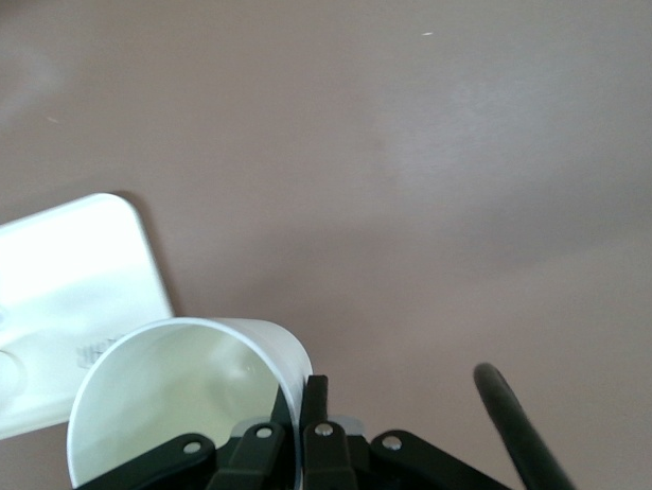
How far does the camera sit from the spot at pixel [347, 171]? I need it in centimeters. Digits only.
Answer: 39.7
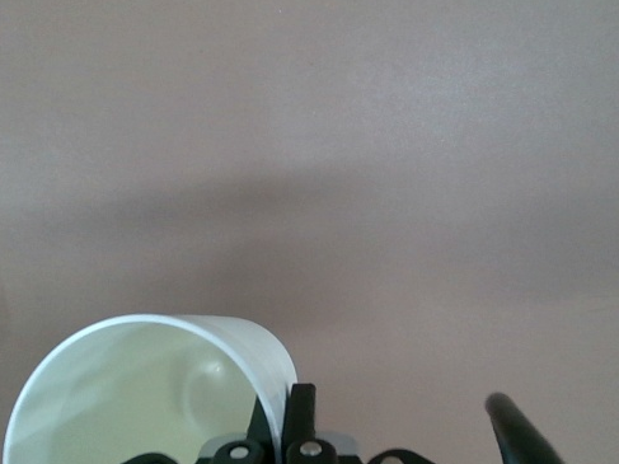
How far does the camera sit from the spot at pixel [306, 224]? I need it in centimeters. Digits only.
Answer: 38.0
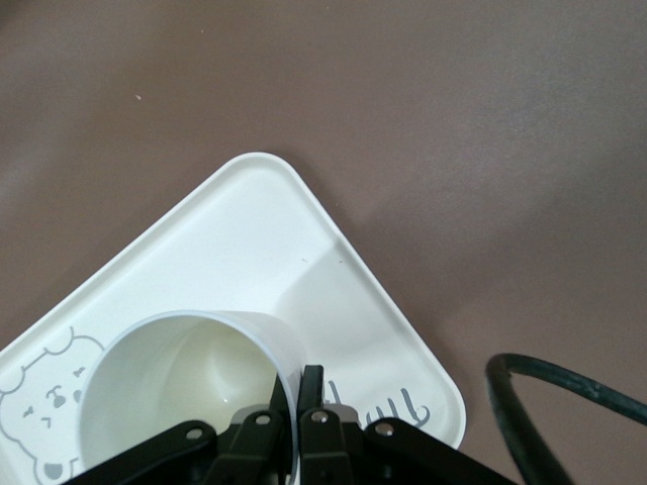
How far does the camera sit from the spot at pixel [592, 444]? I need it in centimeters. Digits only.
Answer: 22.0
